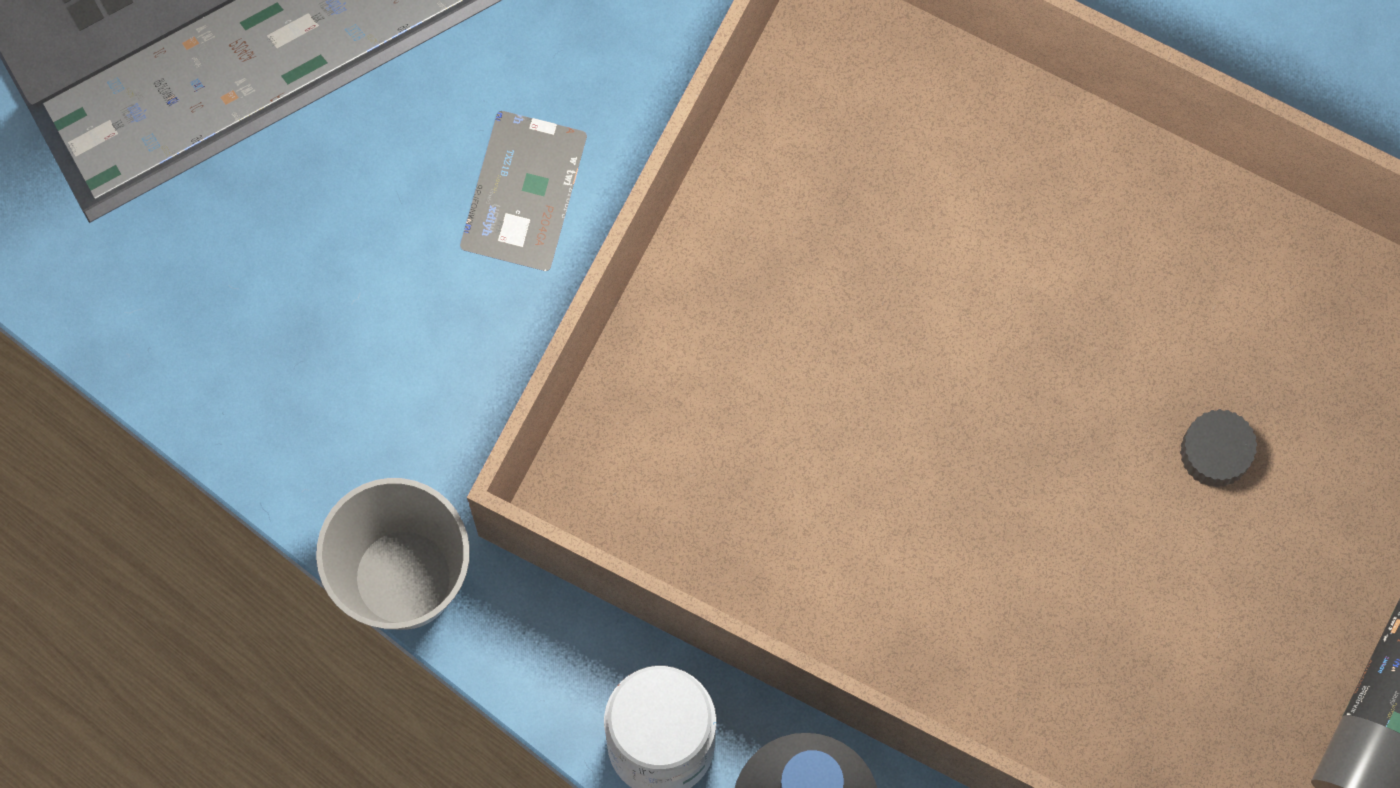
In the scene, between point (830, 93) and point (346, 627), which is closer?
point (830, 93)

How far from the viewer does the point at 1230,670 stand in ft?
7.429

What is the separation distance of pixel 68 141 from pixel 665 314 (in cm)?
35.1

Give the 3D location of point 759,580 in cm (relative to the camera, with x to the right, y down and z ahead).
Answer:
(3.4, 10.5, 227.4)

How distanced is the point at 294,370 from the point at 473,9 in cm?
26.9

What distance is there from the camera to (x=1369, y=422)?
229.4 centimetres

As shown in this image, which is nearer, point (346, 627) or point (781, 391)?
point (781, 391)

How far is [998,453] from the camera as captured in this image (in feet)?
7.512

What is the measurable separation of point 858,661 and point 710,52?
351 mm

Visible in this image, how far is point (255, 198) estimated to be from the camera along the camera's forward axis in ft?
7.621

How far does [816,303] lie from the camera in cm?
230.8

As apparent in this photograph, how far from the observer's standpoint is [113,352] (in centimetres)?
230.4

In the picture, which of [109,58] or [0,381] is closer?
[109,58]

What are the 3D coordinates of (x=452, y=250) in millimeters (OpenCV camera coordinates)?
(-142, -82, 2317)

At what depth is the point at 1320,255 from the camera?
7.592ft

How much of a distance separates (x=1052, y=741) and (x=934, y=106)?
37.4 centimetres

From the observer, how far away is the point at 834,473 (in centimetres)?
228.7
